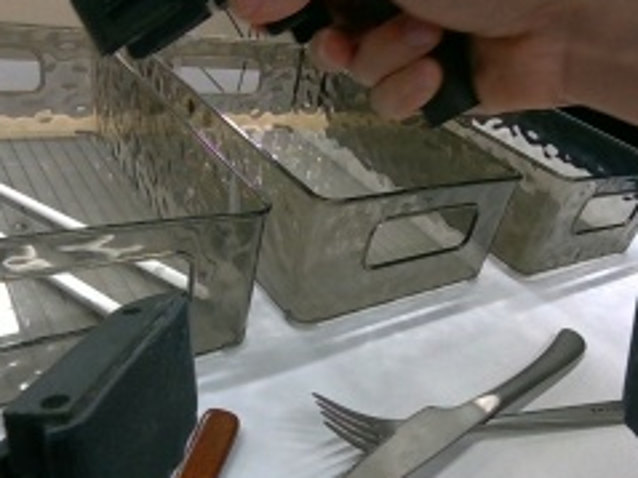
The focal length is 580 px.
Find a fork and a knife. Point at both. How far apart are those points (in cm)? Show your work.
Fork: pixel (359, 428), depth ≈ 25.4 cm
Knife: pixel (439, 425), depth ≈ 25.7 cm
Difference across the image ≈ 3.5 cm
Depth difference = 25.7 - 25.4 = 0.3 cm
Distance = √(difference across the image² + depth difference²) = √(3.5² + 0.3²) = 3.5 cm
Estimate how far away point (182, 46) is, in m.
0.45
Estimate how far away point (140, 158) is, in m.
0.36
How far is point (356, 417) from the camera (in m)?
0.26
